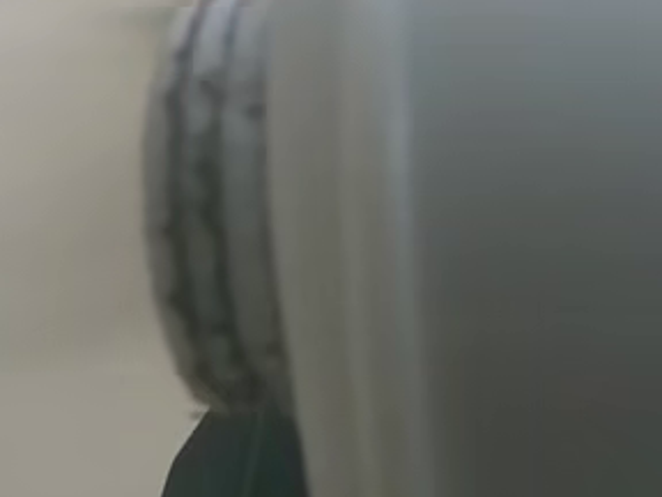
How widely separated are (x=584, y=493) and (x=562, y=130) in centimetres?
2.3

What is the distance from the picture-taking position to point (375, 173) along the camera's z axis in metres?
0.057

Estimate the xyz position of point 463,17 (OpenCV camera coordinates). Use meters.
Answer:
(0.008, -0.015, 0.057)

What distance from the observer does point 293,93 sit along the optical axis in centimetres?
6.1

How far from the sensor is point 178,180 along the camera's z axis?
6.4 centimetres

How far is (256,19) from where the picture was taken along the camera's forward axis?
0.066 meters

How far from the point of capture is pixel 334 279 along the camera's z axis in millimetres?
60

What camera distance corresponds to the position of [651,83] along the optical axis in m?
0.055

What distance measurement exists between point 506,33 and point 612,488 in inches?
1.16

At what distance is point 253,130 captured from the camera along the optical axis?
0.063 meters

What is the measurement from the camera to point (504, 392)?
0.057 metres

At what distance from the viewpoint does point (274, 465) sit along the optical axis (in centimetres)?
7.4

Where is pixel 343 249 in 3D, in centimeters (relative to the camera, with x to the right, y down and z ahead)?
(0.1, 0.0, 5.9)

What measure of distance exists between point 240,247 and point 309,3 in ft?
0.057

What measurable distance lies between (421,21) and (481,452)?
28 millimetres

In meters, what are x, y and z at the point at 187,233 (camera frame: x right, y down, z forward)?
(-0.010, -0.001, 0.064)
